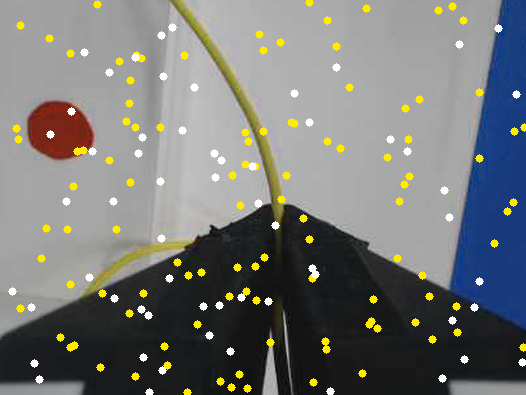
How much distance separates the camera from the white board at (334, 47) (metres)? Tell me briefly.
Somewhere near 0.233 m.

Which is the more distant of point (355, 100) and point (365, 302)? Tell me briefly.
Point (355, 100), by depth.

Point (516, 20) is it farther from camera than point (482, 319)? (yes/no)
Yes.

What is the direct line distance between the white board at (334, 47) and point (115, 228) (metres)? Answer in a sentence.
I get 0.080 m.

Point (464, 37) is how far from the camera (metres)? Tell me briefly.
0.233 m, roughly.

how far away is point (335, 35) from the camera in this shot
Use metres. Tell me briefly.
Roughly 0.232 m from the viewpoint.

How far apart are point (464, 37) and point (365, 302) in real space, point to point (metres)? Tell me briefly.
0.158 m or so.

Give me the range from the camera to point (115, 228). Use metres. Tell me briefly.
Roughly 0.224 m.

